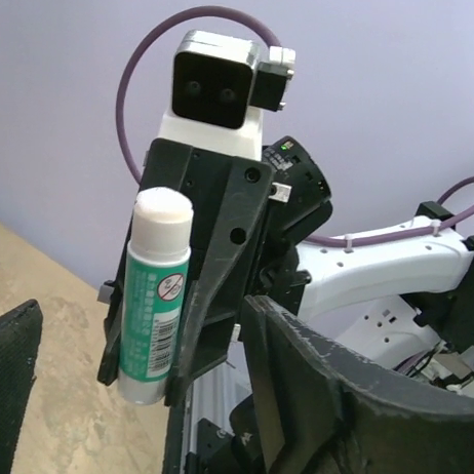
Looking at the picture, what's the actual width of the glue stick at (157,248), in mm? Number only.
19
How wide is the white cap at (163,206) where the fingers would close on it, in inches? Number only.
0.7
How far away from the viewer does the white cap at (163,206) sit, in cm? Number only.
12.7
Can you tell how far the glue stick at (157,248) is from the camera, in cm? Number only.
13.1
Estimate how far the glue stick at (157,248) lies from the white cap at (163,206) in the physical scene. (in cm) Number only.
1.3
